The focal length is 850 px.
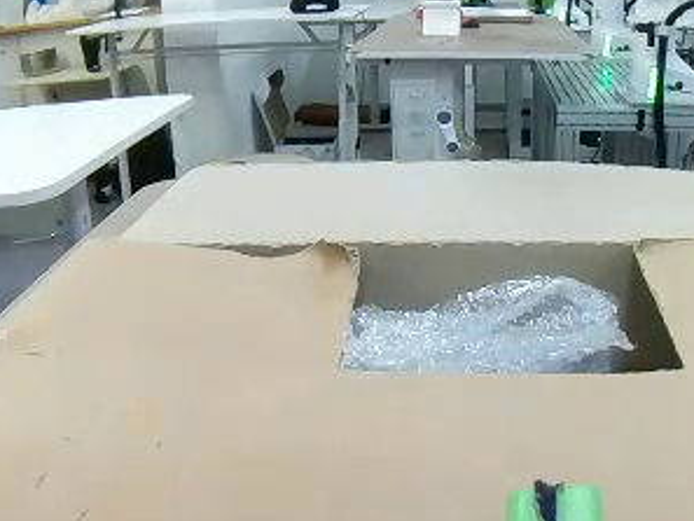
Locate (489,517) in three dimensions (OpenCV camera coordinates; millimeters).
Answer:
(29, 54, 171)

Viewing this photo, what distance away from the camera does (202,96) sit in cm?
409.8

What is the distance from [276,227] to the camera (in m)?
0.376

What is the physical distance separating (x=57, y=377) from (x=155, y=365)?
0.031m

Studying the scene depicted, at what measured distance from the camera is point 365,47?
86.12 inches

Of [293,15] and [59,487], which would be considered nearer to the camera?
[59,487]

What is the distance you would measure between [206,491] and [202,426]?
0.029 meters

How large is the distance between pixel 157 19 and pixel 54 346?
3.402 m

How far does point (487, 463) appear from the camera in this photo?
0.191 metres

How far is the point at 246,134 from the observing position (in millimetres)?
4515

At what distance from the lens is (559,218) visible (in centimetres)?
37.4

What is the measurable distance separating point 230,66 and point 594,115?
2463mm

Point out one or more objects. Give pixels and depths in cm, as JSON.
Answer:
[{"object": "bubble wrap", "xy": [489, 323], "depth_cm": 29.6}]

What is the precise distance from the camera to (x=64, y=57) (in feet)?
14.196

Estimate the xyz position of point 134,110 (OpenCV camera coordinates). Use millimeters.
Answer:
(-349, -241, 1336)

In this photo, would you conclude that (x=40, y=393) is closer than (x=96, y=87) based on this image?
Yes

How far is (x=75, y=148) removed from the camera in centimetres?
110.5

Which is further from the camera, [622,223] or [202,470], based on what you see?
[622,223]
